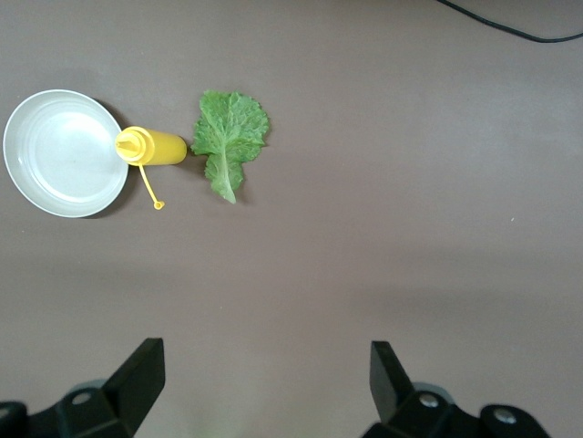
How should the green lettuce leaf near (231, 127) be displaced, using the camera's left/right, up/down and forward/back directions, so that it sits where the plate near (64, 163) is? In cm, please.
left: 28.0 centimetres, down: 5.2 centimetres, forward: 2.6 centimetres

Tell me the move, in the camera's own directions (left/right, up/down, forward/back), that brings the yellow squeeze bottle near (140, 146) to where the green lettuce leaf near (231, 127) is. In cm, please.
right: 8.8 centimetres, up: 5.5 centimetres, forward: 12.4 centimetres

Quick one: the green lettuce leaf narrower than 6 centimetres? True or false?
false

